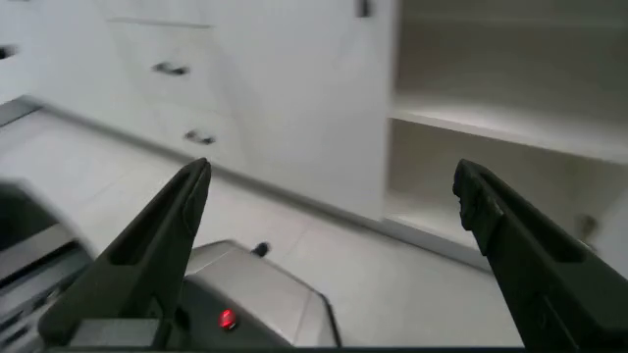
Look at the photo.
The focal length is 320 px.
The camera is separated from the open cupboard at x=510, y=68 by 60.9 cm.
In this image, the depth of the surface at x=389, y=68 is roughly 51.7 cm.
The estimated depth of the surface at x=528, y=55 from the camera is 63.1 cm.
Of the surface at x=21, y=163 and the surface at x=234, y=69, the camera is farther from the surface at x=21, y=163.
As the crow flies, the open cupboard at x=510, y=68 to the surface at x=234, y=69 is 57.2 cm.
